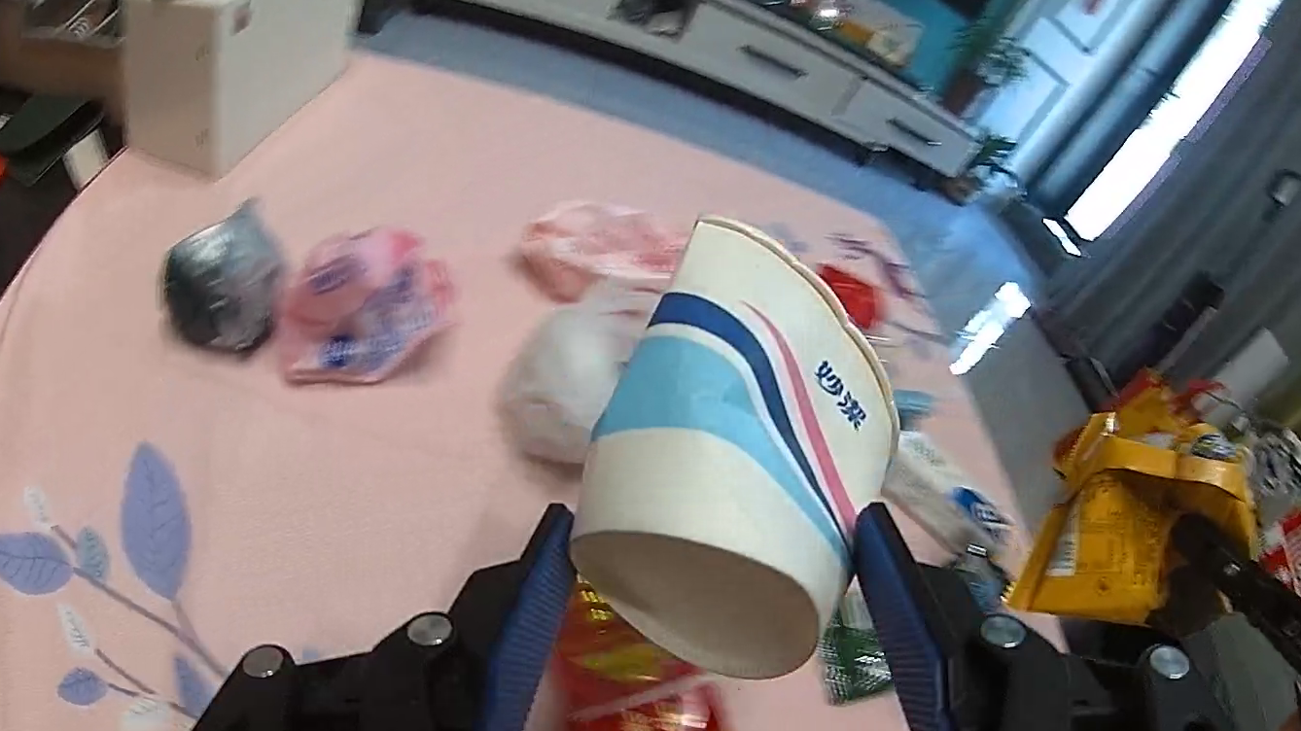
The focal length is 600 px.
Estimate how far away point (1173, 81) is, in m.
2.01
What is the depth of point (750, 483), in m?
0.10
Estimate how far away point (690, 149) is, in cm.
55.2
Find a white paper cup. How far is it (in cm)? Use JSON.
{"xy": [738, 452], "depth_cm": 10.2}
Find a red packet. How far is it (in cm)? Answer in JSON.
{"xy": [631, 705], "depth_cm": 19.2}
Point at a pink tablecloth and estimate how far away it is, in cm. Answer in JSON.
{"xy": [252, 520], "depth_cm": 17.9}
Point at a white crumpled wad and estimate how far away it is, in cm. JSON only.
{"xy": [563, 394], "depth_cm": 24.4}
